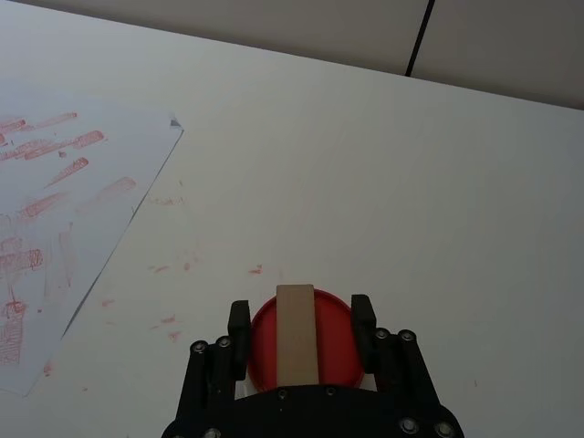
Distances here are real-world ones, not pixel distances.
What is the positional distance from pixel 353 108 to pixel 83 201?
0.225 m

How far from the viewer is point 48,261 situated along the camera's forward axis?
0.758 ft

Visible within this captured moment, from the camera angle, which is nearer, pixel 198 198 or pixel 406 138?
pixel 198 198

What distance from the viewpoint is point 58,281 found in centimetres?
22.4

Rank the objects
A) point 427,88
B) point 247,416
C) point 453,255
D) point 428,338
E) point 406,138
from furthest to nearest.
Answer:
point 427,88
point 406,138
point 453,255
point 428,338
point 247,416

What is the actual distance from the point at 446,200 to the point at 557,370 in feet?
0.396

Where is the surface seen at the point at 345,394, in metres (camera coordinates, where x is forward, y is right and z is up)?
(0.110, 0.017, -0.054)

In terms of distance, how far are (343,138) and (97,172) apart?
0.633 feet

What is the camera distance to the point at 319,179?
27.0cm

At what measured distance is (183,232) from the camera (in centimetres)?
24.5

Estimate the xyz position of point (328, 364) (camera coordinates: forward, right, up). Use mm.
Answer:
(171, 18, -69)

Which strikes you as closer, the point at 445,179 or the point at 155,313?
the point at 155,313

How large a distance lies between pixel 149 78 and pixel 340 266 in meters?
0.246

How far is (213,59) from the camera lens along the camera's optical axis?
34.1 centimetres

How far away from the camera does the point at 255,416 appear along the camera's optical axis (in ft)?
0.338

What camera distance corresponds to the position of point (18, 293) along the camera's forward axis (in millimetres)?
219

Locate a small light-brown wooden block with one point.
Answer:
(297, 334)

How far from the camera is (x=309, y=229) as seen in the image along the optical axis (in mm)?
247
